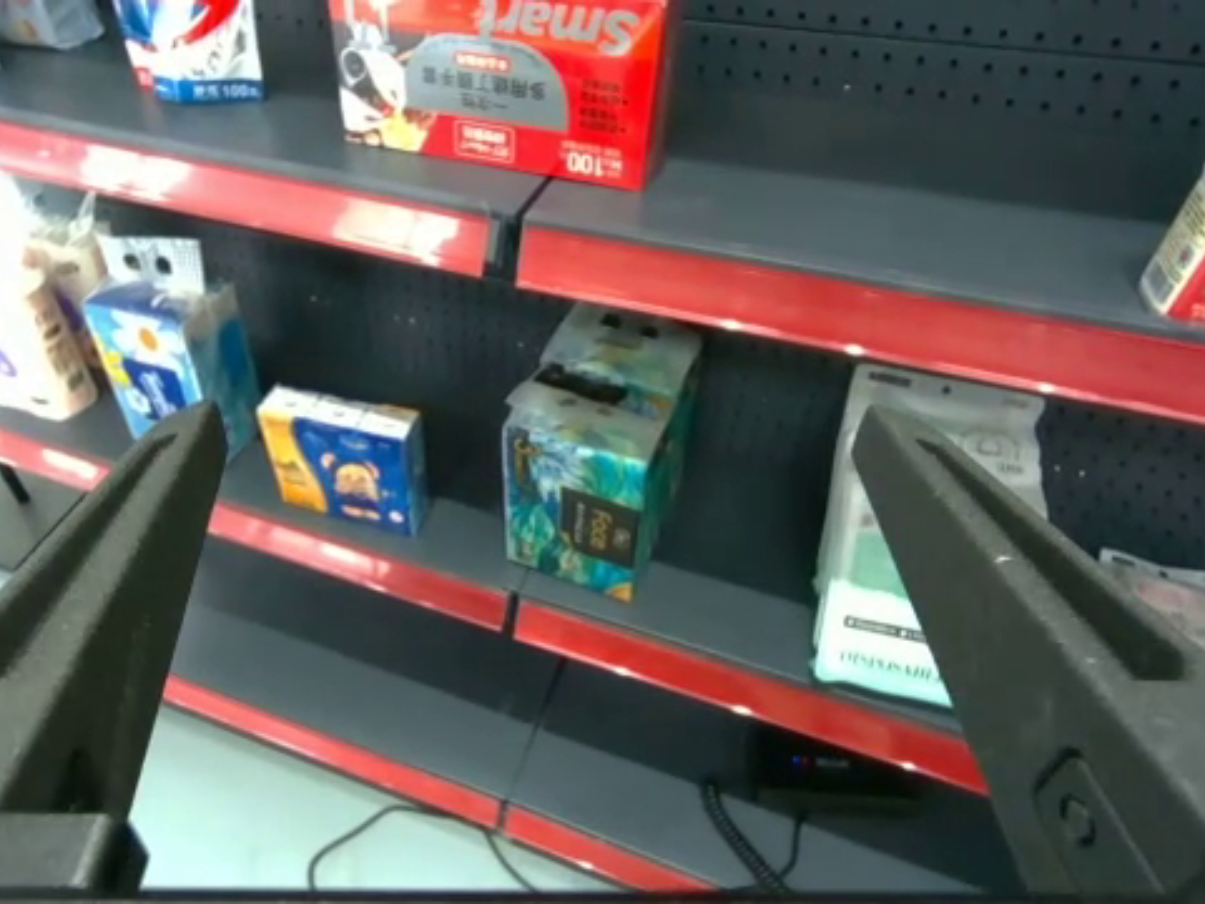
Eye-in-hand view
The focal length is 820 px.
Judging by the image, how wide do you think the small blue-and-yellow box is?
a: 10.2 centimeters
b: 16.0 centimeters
b
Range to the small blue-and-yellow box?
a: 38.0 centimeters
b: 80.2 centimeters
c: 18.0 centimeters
b
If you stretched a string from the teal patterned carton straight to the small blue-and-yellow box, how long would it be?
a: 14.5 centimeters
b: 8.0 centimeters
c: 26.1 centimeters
c
